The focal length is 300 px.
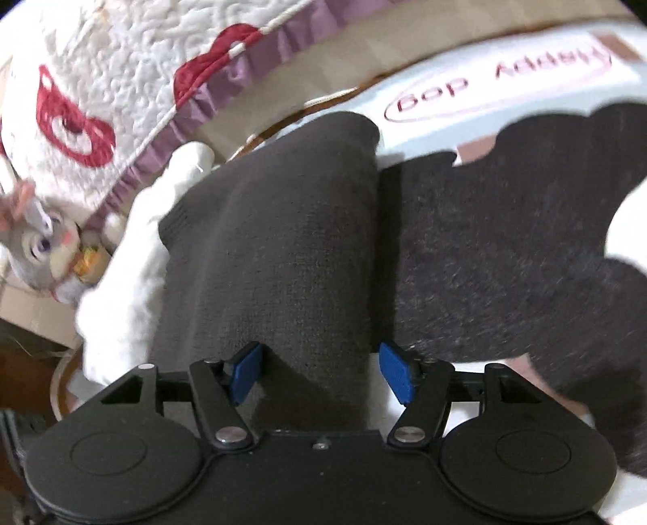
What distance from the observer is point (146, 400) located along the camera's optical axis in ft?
0.21

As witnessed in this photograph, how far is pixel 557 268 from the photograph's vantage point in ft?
0.38

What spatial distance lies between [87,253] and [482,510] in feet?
2.40

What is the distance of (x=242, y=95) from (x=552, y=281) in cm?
41.9

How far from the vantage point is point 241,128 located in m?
0.41

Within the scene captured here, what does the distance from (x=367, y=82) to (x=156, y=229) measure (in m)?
0.35

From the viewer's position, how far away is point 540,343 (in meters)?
0.11

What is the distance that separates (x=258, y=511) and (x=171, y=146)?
51.8cm

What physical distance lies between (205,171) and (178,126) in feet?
0.30

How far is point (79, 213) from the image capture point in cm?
53.5

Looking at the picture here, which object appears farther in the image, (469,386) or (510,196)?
(510,196)

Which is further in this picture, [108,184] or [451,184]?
[108,184]

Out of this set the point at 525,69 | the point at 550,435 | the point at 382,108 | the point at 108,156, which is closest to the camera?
the point at 550,435

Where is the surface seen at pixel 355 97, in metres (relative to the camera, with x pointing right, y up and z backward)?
(0.043, 0.229, -0.330)

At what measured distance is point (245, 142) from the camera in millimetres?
439

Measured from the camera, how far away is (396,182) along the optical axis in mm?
225

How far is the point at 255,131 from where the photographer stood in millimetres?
419

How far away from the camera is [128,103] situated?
340 millimetres

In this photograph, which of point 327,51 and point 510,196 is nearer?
point 510,196

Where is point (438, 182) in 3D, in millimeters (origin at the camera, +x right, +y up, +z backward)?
(85, 71, -200)

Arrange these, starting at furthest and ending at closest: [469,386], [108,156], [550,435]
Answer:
[108,156] > [469,386] > [550,435]

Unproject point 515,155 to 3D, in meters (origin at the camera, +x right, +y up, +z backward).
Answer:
(0.137, 0.087, -0.167)

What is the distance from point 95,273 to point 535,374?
2.305 feet
